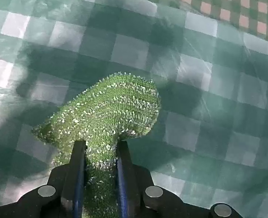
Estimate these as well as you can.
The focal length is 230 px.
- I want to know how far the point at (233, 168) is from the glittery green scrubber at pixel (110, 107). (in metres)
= 0.164
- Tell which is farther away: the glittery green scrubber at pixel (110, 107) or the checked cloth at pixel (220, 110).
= checked cloth
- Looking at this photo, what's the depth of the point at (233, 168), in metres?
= 0.211
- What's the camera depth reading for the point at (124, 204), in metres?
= 0.074
